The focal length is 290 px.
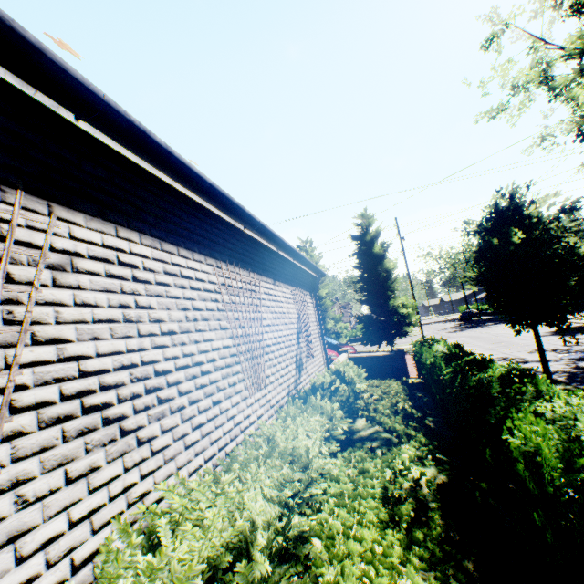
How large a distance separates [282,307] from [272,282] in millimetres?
615

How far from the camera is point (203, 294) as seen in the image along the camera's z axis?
342 cm

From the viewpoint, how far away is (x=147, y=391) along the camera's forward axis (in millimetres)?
2354

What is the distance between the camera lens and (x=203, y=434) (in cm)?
289

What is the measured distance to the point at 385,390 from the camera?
31.0 ft

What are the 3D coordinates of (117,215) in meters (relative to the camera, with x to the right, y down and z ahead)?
(-1.45, -0.63, 2.43)

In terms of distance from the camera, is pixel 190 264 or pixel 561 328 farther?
pixel 561 328

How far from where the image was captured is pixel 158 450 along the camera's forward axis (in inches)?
92.0

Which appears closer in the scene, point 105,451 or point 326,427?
point 105,451

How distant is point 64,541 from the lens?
161 cm

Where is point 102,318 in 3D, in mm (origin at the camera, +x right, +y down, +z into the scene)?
(-1367, 188, 2107)

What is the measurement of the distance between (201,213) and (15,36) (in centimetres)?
226

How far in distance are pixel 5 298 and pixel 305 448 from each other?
2941 mm

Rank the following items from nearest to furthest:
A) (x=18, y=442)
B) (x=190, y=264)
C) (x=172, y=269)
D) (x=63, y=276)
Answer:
(x=18, y=442) < (x=63, y=276) < (x=172, y=269) < (x=190, y=264)

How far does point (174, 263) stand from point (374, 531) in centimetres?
347

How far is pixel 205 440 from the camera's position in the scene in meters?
2.91

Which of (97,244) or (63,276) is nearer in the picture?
(63,276)

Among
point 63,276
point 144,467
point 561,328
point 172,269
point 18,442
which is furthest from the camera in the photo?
point 561,328

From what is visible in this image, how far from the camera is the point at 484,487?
4.02 meters

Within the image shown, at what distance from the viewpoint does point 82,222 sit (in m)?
2.11

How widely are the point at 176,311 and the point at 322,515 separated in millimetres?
2713

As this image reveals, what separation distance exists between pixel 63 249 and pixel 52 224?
0.54 feet

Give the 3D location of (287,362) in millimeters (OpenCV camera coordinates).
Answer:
(-81, 1391, 5742)
